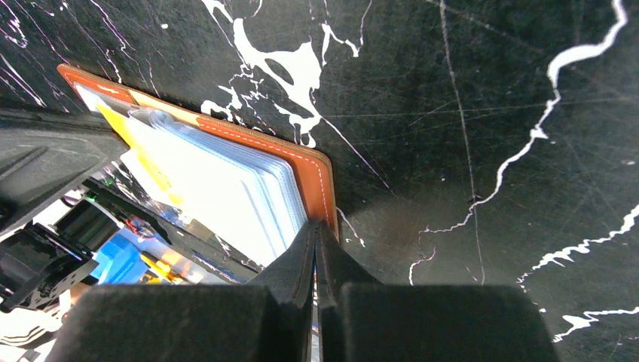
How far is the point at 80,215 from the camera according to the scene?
1.347 feet

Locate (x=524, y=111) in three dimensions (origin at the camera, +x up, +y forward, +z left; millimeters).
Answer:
(15, 65, -41)

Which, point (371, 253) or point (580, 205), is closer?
point (580, 205)

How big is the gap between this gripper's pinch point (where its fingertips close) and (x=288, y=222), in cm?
2.0

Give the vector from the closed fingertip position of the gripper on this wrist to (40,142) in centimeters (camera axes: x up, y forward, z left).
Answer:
(4.0, 0.9, 13.5)

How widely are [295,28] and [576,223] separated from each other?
3.28 inches

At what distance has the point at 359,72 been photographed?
78mm

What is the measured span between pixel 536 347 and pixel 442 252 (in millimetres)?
94

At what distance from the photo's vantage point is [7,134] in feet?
0.493

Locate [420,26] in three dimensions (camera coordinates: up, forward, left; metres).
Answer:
(0.031, 0.063, -0.019)

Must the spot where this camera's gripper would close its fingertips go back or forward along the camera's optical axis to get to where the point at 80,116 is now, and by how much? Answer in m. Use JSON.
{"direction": "forward", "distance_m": 0.023}

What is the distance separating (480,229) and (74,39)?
0.179 meters

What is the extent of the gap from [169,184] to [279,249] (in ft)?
0.249

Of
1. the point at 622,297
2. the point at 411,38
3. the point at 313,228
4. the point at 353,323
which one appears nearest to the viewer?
the point at 353,323

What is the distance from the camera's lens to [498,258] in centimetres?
10.5

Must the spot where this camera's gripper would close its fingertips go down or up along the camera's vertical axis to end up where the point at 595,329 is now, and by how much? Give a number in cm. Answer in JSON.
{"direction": "down", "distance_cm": 2.9}

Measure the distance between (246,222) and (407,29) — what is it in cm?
11.1

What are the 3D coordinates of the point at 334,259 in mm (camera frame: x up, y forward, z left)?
(-22, 96, -4)

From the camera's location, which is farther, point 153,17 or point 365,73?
point 153,17

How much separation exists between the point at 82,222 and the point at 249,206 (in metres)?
0.388

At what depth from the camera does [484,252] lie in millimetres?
107

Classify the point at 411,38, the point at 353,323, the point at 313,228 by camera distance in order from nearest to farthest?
the point at 353,323 → the point at 411,38 → the point at 313,228

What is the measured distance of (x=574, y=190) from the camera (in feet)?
0.238

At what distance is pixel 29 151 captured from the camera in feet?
0.521

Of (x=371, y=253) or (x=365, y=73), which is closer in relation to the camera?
(x=365, y=73)

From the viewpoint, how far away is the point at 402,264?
0.144 m

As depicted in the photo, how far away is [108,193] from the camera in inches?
17.08
